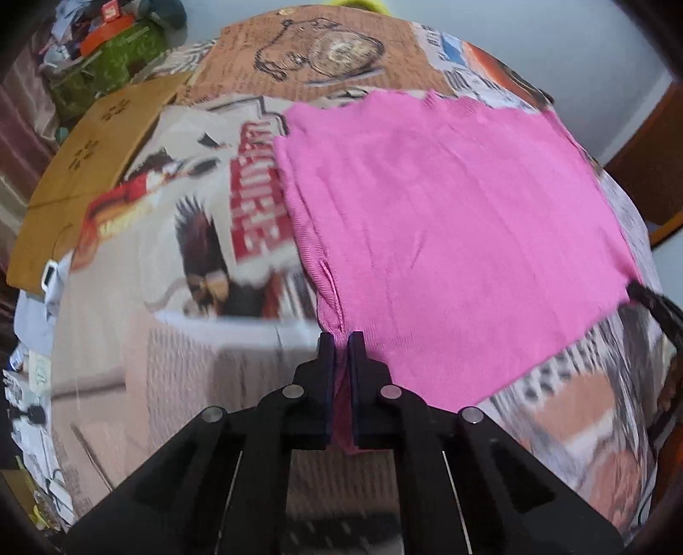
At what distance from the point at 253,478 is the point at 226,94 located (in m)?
0.397

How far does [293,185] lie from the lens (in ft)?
0.534

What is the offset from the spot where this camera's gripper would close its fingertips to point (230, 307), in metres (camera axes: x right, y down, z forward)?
(-0.062, -0.017, 0.006)

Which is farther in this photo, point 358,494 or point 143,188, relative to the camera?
point 143,188

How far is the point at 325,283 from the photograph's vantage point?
13.0cm

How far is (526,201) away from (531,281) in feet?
0.220

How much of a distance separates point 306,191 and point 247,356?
0.103 metres

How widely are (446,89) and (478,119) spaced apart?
12.2 cm

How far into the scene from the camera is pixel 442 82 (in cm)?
29.2

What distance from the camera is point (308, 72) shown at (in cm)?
32.6

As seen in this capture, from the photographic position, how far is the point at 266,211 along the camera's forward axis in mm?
155

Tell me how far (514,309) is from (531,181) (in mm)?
121

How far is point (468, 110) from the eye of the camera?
22.2 cm

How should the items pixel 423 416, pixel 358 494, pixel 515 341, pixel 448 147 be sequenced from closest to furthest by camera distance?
pixel 423 416 < pixel 358 494 < pixel 515 341 < pixel 448 147

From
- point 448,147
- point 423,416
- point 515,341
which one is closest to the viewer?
point 423,416

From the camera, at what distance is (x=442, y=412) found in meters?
0.069

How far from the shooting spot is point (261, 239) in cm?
14.5

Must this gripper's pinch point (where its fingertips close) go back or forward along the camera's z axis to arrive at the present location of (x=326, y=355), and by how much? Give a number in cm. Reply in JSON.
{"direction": "back", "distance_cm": 3.3}

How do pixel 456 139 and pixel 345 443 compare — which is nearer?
pixel 345 443

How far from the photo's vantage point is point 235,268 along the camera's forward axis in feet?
0.467

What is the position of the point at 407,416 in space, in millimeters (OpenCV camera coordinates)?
(18, 40, 65)

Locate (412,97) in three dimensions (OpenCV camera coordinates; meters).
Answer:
(0.075, -0.190, 0.226)

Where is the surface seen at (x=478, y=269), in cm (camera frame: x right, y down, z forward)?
(7.8, -0.4, 13.5)

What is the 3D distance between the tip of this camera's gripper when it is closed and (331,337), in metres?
0.020

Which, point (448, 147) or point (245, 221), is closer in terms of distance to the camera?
point (245, 221)

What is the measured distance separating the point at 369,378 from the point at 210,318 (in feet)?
0.321

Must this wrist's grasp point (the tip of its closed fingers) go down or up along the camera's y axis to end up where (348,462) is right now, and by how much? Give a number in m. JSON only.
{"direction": "down", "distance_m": 0.051}
